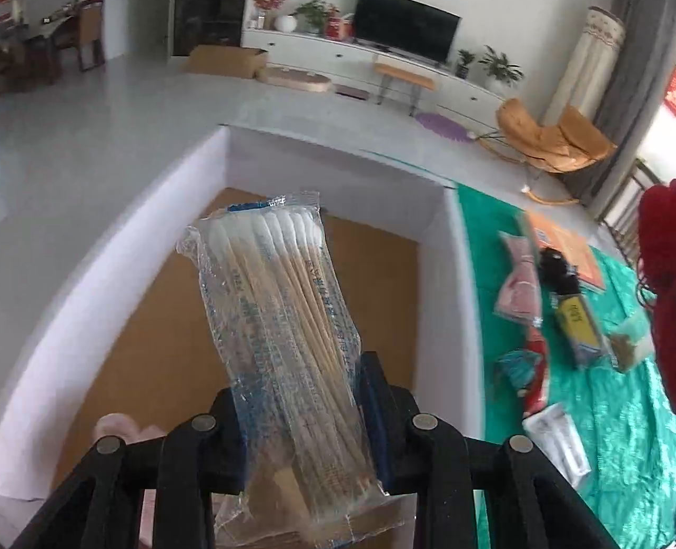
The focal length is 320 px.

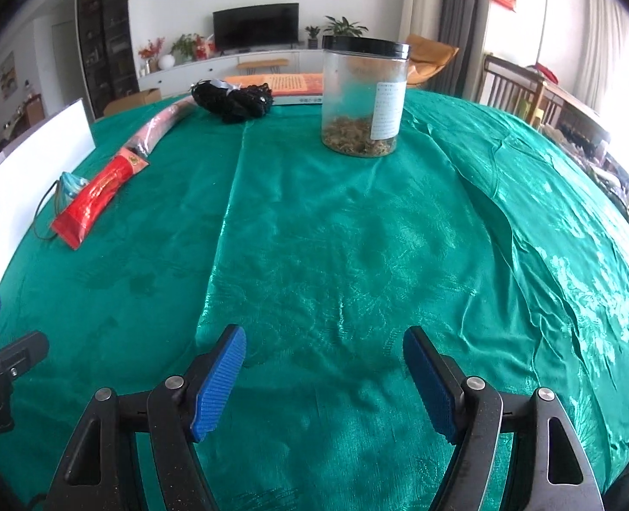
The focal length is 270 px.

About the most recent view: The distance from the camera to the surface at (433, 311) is 133 mm.
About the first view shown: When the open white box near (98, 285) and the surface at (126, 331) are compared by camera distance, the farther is the surface at (126, 331).
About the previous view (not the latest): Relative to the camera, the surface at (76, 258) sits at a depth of 968 mm.
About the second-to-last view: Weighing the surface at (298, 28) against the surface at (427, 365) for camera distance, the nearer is the surface at (427, 365).
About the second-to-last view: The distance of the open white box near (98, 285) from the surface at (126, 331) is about 66 mm.
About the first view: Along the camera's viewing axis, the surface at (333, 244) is 399 mm out.
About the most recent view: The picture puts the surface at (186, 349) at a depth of 117 mm.
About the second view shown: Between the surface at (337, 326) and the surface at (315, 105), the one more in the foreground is the surface at (337, 326).
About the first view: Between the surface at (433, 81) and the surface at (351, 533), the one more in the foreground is the surface at (351, 533).
